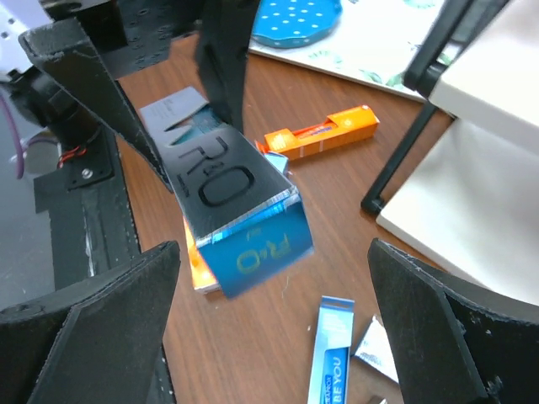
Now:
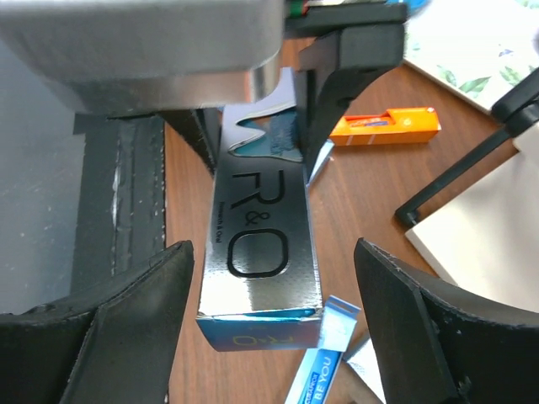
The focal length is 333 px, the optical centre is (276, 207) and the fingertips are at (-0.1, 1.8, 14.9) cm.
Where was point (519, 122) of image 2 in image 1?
[427, 82]
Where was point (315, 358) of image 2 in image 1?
[324, 361]
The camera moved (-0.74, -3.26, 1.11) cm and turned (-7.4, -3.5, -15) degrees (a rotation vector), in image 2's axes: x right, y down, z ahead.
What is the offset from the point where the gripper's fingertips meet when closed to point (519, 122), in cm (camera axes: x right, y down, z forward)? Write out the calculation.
Match in image 1: (427, 82)
Lens distortion: small
Without the rotation = (427, 82) rotated by (7.4, 3.5, 15) degrees = (497, 77)
Shift in y = 77 - 122 = -45 px
Pixels from centre = 77 - 207 = -130 px
Depth = (focal length × move down - pixels from centre × move ahead) / shift = (333 × (-3.26) - (-130) × 1.11) / (-45) = (-1085.58 - (-144.3)) / (-45) = -941.28 / (-45) = 20.9 cm
Right of the camera ≈ 15.5 cm
Down from the camera ≈ -5.4 cm
Offset = (right, down, depth) - fingertips = (15.5, -5.4, 20.9) - (-0.1, 1.8, 14.9) = (15.6, -7.2, 6.0) cm
Between the fingers? no
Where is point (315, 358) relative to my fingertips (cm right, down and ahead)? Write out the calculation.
Match in image 1: (324, 361)
Lens distortion: small
Without the rotation = (324, 361) rotated by (7.4, 3.5, 15) degrees = (307, 322)
Shift in y = 322 - 358 = -36 px
Pixels from centre = 322 - 207 = 115 px
Depth = (focal length × move down - pixels from centre × move ahead) / shift = (333 × (-3.26) - 115 × 1.11) / (-36) = (-1085.58 - 127.65) / (-36) = -1213.23 / (-36) = 33.7 cm
Right of the camera ≈ 4.0 cm
Down from the camera ≈ 15.5 cm
Offset = (right, down, depth) - fingertips = (4.0, 15.5, 33.7) - (-0.1, 1.8, 14.9) = (4.1, 13.7, 18.8) cm
Between the fingers? no
